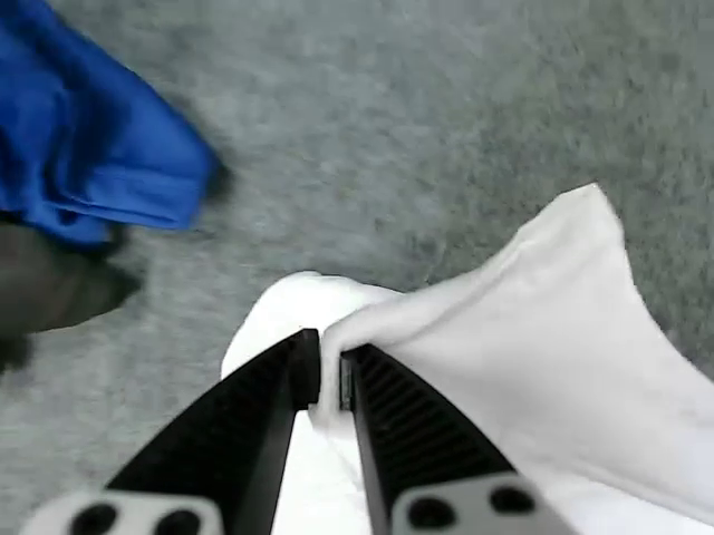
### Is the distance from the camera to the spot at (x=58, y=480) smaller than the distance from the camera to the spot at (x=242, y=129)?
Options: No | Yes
No

